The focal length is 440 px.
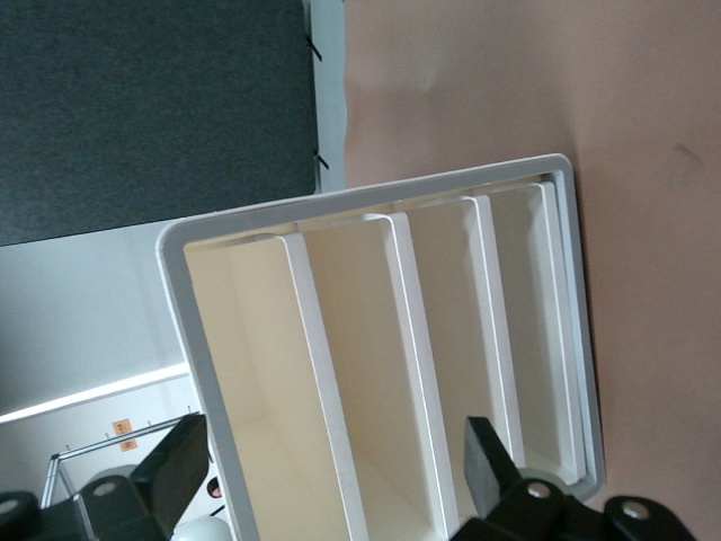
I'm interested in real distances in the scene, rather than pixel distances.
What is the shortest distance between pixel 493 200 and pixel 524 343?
12.2 cm

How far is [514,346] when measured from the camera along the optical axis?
0.346 meters

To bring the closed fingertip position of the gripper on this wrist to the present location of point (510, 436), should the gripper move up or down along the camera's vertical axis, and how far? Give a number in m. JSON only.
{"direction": "down", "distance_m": 0.058}

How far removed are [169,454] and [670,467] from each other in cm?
34.4

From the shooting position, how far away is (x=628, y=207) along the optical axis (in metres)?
0.300

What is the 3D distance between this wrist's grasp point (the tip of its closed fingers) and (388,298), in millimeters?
132

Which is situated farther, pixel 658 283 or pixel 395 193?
pixel 658 283

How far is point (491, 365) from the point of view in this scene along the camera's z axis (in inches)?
12.77

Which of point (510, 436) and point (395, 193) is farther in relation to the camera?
point (510, 436)

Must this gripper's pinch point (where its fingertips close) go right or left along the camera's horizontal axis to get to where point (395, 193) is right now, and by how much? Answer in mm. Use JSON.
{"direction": "right", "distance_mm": 30}

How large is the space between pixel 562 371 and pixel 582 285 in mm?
73

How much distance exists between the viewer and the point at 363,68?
1.954 ft

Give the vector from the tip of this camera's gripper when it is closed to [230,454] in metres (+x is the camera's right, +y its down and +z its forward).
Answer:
(-0.062, 0.035, 0.070)

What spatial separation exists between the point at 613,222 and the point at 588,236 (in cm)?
2.3

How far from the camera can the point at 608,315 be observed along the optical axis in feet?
1.085

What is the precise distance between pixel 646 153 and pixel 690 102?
0.037 meters

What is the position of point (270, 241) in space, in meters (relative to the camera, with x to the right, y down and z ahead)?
(-0.055, -0.020, 0.258)

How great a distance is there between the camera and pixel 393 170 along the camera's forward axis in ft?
1.900

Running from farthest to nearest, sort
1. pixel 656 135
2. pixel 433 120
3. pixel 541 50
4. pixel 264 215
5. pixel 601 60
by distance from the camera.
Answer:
pixel 433 120
pixel 541 50
pixel 601 60
pixel 656 135
pixel 264 215

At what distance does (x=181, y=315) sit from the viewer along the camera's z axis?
0.722 ft

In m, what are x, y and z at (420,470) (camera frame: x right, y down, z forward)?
(0.040, 0.139, 0.309)

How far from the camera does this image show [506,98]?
37.8 centimetres

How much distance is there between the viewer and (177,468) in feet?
0.414

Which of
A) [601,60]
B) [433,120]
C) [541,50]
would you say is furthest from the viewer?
[433,120]

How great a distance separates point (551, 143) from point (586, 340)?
0.159 m

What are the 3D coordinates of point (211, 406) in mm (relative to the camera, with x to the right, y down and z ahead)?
(-80, 69, 229)

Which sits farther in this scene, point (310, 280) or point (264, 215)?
point (310, 280)
